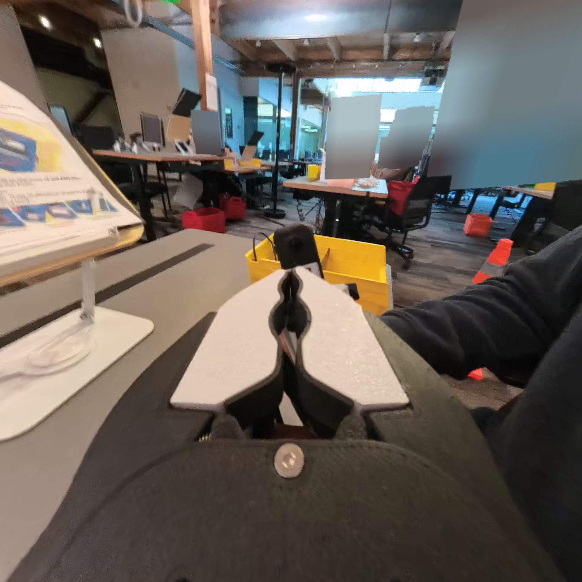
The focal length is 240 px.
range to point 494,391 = 49.5 inches
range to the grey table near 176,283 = 23.0 inches
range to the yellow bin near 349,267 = 25.6 inches
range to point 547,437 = 8.0 inches
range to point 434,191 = 92.6 inches
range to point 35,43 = 191.9 inches
